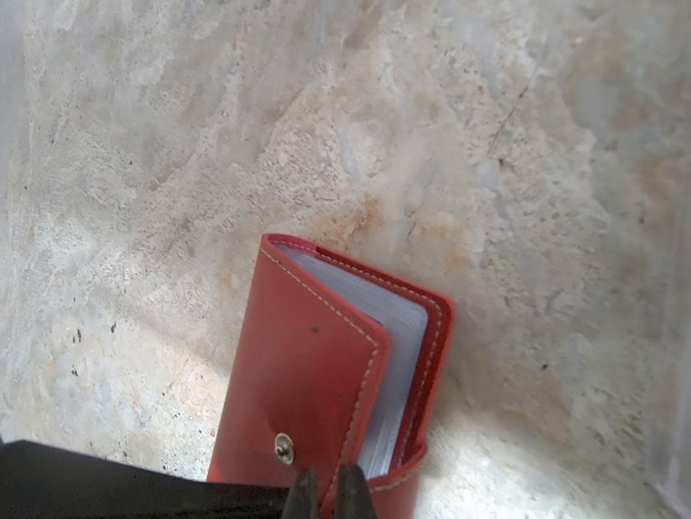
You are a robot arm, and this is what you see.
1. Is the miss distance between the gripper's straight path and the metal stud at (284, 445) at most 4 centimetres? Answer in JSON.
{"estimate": true}
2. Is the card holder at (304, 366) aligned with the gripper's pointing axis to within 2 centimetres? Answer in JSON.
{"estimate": true}
